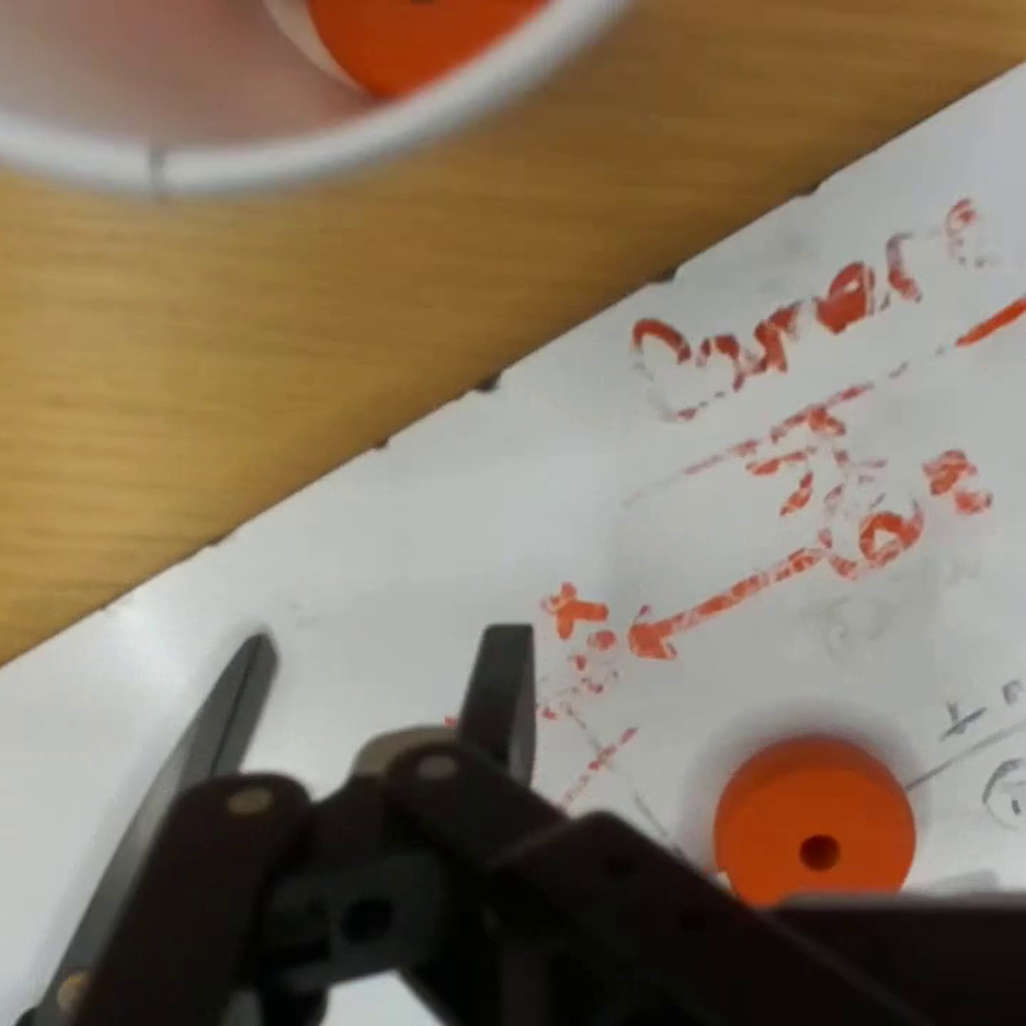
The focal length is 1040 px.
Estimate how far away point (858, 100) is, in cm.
17.3
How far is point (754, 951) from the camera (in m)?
0.08
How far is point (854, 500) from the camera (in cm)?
18.3
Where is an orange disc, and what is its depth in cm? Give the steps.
Position in the image: (815, 831)
Opposite edges: (714, 829), (909, 807)
Span in the image = sqrt((909 - 714)^2 + (829 - 807)^2) = 196 px
Actual span ≈ 3.6 cm
Distance = focal length * actual span / span in the image = 1040 * 3.6 / 196 = 19.1 cm
